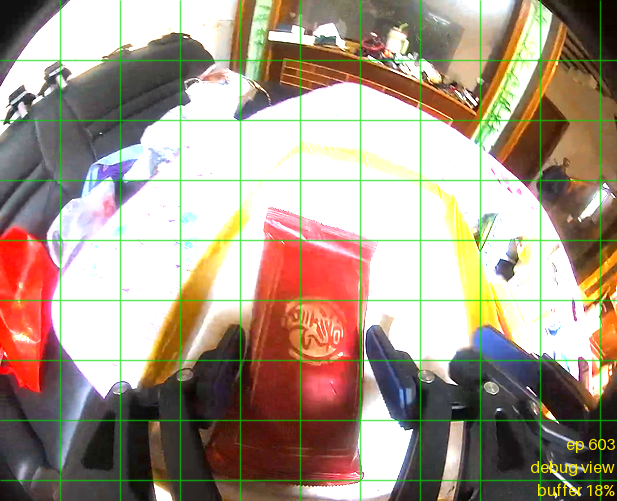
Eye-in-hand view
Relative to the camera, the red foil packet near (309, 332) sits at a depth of one hundred twenty millimetres.
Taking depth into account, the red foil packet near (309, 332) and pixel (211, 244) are seventy-one millimetres apart.
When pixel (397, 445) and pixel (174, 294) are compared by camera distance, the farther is pixel (174, 294).
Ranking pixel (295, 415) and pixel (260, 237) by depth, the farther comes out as pixel (260, 237).
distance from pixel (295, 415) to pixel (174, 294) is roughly one hundred nine millimetres
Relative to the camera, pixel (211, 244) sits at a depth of one hundred twenty-three millimetres.
